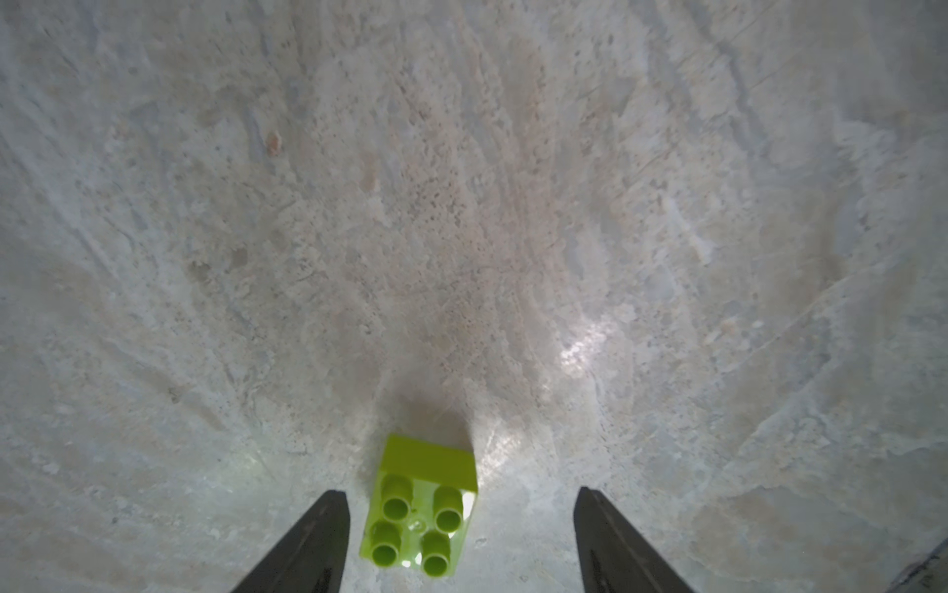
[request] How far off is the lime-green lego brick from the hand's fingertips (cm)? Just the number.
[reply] 1.9
